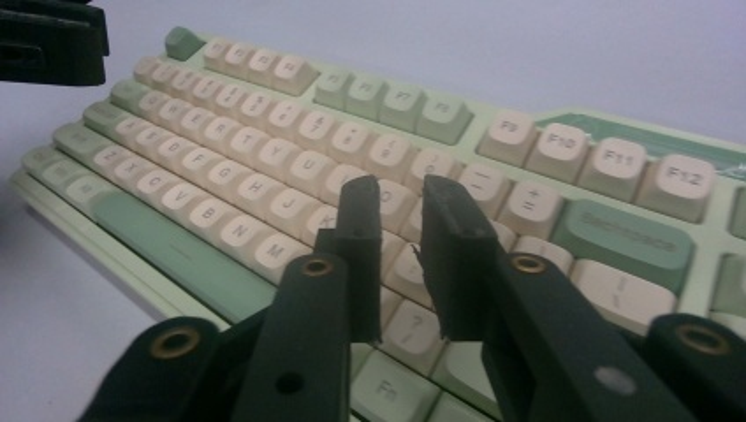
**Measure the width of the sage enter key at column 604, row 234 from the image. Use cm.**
1.7 cm

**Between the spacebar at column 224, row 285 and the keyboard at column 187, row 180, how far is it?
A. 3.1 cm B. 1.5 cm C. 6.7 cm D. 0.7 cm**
C

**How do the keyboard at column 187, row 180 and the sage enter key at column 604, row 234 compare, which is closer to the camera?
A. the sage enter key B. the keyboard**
A

